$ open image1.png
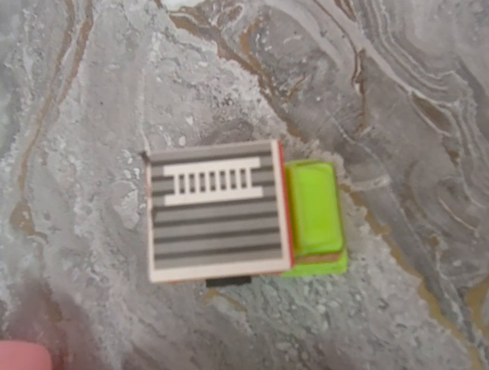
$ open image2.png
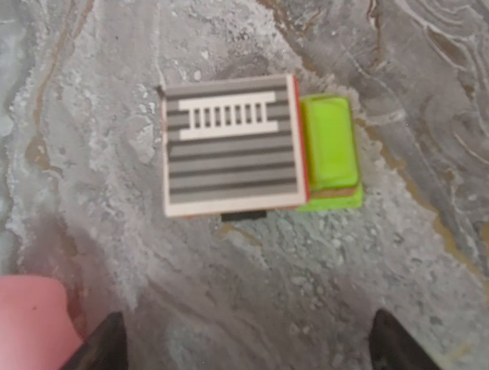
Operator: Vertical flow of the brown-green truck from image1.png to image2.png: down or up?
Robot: up
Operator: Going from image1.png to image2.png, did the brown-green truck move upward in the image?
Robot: yes
